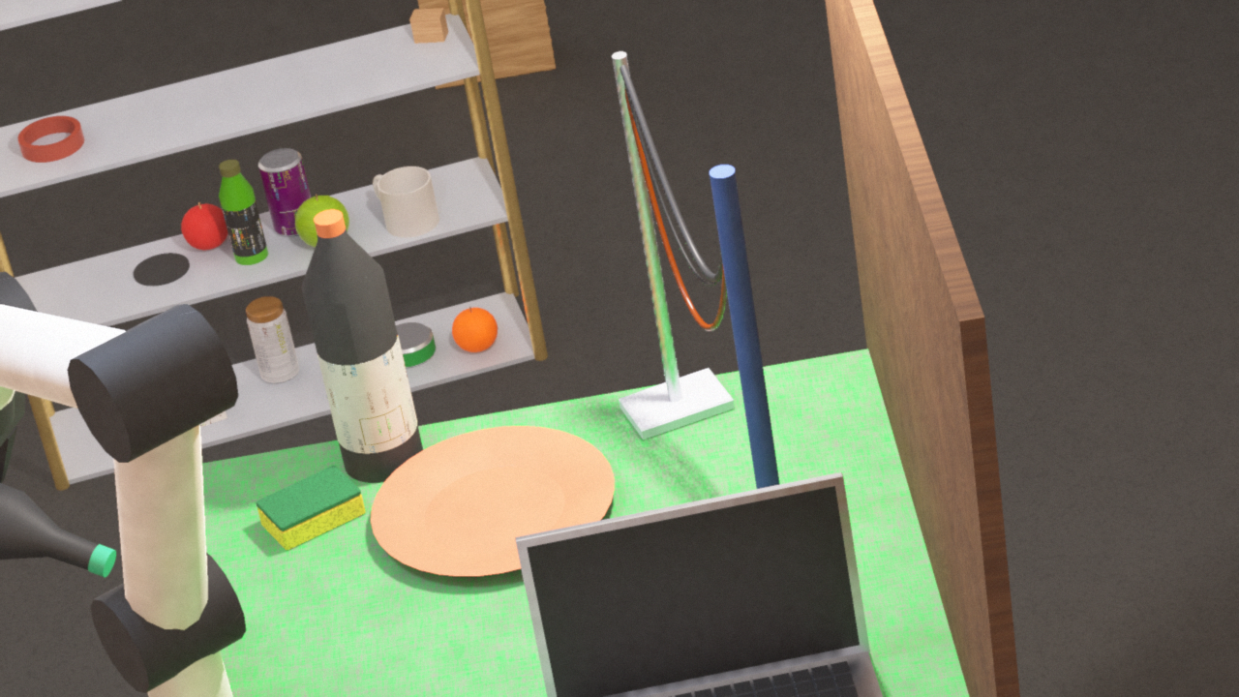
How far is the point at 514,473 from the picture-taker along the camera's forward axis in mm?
3270

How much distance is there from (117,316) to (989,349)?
130.2 cm

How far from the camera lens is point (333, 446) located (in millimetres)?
3369

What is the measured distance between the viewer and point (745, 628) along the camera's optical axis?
2908 mm

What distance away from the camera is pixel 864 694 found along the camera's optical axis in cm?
288.1

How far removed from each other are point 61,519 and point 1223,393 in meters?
1.73

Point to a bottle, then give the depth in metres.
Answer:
(359, 354), 3.208 metres

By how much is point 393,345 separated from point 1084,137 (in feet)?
6.95

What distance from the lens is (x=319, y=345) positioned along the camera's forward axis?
321.9cm

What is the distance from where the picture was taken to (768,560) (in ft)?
9.46

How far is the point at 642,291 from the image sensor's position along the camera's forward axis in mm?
4870

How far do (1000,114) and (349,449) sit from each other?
7.078 ft

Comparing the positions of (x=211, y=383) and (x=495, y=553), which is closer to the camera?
(x=211, y=383)

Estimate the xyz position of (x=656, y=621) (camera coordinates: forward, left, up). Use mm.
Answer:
(2895, -35, -259)

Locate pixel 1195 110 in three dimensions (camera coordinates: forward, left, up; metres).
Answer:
(5.084, -0.957, 0.395)

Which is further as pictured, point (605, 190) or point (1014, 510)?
point (605, 190)

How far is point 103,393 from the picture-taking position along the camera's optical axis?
8.262 ft

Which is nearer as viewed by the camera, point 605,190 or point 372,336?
point 372,336
